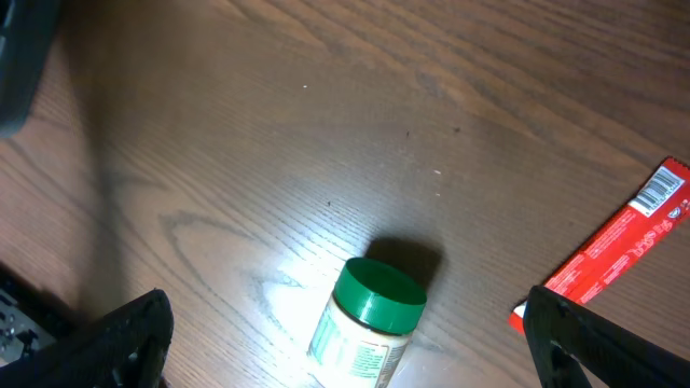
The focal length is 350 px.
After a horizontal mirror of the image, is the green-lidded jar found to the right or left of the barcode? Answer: right
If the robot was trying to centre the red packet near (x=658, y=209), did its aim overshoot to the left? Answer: yes
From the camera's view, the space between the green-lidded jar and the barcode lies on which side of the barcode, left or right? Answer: left
